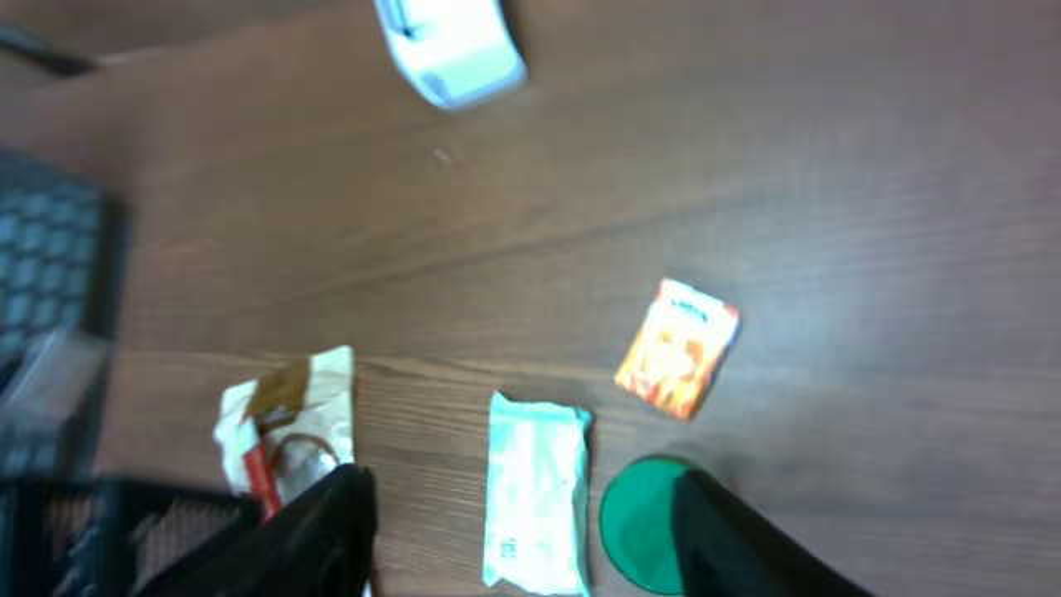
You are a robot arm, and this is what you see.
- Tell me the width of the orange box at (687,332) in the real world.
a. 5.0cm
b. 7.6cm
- a.
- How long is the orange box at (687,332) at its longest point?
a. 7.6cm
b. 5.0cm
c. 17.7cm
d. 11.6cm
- a.
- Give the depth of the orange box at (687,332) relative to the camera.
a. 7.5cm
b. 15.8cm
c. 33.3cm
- c.
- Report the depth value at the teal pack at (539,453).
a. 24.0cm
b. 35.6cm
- b.
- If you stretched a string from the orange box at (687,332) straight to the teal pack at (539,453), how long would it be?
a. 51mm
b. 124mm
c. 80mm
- b.
